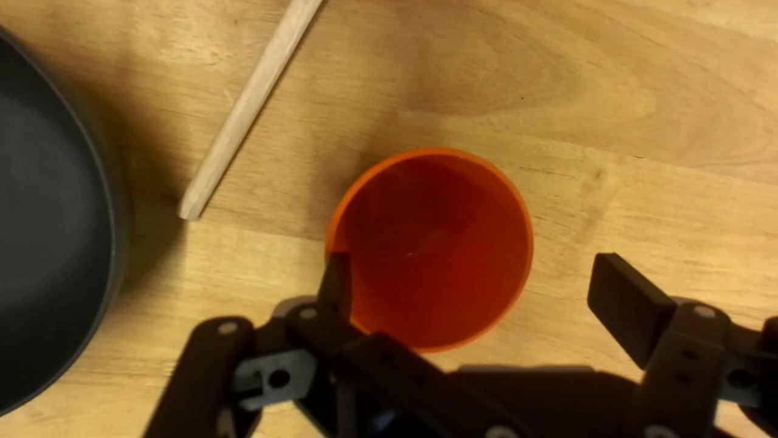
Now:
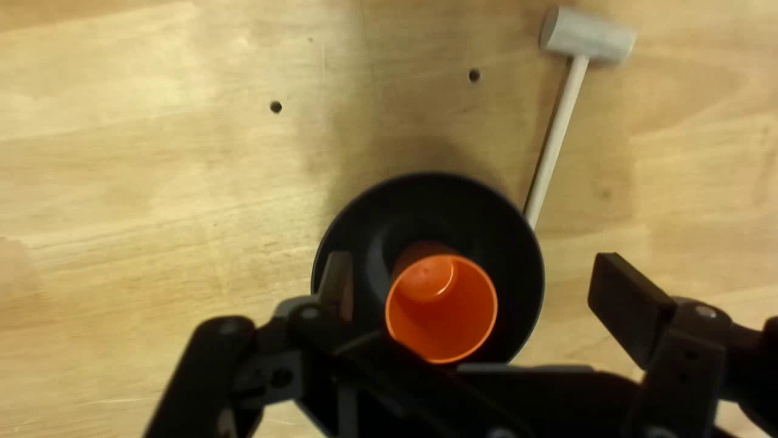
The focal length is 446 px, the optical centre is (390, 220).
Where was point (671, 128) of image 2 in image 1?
[466, 120]
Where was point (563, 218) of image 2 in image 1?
[270, 199]
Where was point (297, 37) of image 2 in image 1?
out of view
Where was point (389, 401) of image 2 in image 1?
on the gripper
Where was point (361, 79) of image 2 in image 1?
out of view
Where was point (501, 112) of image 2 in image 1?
out of view
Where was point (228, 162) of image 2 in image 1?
out of view
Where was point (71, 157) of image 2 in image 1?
out of view
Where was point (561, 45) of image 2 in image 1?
out of view
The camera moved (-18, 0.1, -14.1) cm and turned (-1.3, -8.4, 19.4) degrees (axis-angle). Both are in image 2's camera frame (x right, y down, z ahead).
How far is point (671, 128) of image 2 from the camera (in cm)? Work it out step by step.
Same point in image 1: (466, 120)
Lens distortion: small
Corrected for the turn = (466, 120) rotated by (1.3, 8.4, -19.4) degrees = (494, 75)
Disparity in x = 494 − 671 = -177 px
Pixels from centre = 494 − 390 = 104 px
Depth = (focal length × move right − pixels from centre × move ahead) ÷ disparity = (446 × (-18) − 104 × (-14.1)) ÷ (-177) = (-8028 − (-1466.4)) ÷ (-177) = -6561.6 ÷ (-177) = 37.1 cm
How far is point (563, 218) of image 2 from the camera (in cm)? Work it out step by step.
Same point in image 1: (270, 199)
Lens distortion: small
Corrected for the turn = (270, 199) rotated by (1.3, 8.4, -19.4) degrees = (335, 219)
Disparity in x = 335 − 563 = -228 px
Pixels from centre = 335 − 390 = -55 px
Depth = (focal length × move right − pixels from centre × move ahead) ÷ disparity = (446 × (-18) − (-55) × (-14.1)) ÷ (-228) = (-8028 − 775.5) ÷ (-228) = -8803.5 ÷ (-228) = 38.6 cm
